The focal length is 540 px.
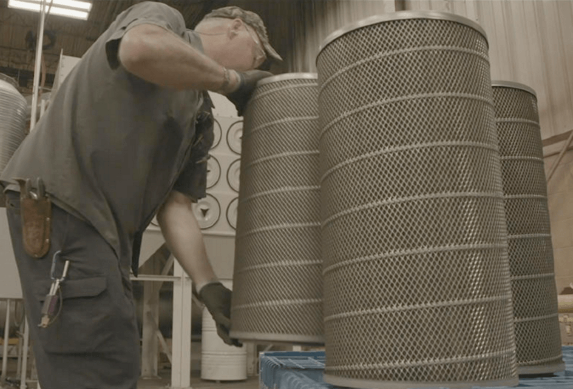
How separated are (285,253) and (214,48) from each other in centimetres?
70

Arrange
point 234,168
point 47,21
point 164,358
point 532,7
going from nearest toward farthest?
point 532,7 → point 234,168 → point 164,358 → point 47,21

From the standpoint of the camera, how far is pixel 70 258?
139 centimetres

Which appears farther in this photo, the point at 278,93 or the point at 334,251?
the point at 278,93

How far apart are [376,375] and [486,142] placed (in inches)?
20.1

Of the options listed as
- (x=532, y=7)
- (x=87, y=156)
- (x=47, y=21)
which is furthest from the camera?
(x=47, y=21)

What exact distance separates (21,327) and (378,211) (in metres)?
5.86

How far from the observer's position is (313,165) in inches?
56.3

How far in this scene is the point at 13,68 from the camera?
12.0 meters

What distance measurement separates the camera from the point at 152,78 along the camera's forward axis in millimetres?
1312

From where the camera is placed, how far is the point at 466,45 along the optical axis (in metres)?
1.11

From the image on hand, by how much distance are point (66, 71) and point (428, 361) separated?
5.29 m

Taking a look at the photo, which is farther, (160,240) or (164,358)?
(164,358)

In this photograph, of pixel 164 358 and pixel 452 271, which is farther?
pixel 164 358

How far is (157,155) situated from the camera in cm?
158

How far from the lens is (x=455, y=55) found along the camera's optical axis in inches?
43.2

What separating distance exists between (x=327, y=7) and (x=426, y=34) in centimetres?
725

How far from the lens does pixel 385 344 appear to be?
1016 mm

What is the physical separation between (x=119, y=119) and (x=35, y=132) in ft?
0.99

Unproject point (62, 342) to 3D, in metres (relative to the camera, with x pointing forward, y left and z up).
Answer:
(1.35, 0.56, -0.37)

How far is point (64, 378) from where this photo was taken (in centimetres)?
134

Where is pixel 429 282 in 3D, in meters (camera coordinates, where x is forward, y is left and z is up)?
(1.01, -0.27, -0.16)

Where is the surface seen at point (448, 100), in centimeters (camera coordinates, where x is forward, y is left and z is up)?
(107, -32, 19)
